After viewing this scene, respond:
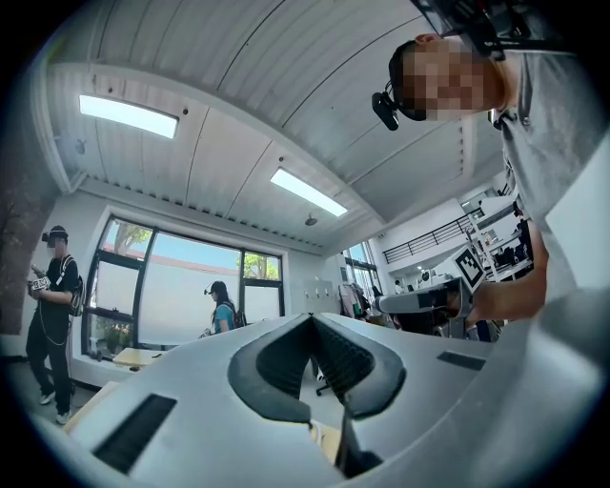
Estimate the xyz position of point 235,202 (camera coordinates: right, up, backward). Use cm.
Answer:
(-112.0, 64.0, -208.0)

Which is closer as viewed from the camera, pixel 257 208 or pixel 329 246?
pixel 257 208

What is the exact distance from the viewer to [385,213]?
276.3 centimetres

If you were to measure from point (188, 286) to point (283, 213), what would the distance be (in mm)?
2062

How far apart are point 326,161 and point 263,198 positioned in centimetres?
107.1

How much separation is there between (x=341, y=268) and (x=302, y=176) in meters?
3.26

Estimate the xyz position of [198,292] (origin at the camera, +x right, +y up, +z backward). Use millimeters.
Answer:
(-1824, -825, -2016)

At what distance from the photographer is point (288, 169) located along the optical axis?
167.8cm

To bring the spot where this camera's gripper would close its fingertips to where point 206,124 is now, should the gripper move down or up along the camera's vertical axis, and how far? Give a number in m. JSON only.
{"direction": "up", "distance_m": 1.233}

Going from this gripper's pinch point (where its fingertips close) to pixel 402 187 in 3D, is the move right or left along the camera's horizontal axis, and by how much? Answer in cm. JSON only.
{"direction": "right", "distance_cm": 160.5}

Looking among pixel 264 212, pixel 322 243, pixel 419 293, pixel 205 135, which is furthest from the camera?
pixel 322 243

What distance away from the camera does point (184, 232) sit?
6.646 ft

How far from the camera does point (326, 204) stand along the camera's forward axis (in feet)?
6.07

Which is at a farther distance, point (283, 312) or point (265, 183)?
point (283, 312)

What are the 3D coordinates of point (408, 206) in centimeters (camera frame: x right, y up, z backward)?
(199.7, 73.0, -245.8)

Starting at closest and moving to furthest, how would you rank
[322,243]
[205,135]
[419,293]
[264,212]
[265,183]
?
[419,293], [205,135], [265,183], [264,212], [322,243]

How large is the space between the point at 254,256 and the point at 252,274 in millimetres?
406

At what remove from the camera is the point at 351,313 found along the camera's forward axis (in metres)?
3.29

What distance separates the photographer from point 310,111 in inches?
42.98

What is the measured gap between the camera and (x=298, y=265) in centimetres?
329.1

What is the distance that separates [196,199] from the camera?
1.86 metres

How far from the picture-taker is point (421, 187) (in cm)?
206.8

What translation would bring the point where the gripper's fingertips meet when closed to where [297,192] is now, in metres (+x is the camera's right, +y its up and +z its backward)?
(-0.116, 0.645, -1.492)

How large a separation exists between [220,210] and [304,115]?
74.63 inches

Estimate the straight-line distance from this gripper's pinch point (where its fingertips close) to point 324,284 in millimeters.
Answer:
3006

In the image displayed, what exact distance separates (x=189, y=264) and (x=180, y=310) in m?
0.78

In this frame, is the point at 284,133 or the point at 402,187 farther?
the point at 402,187
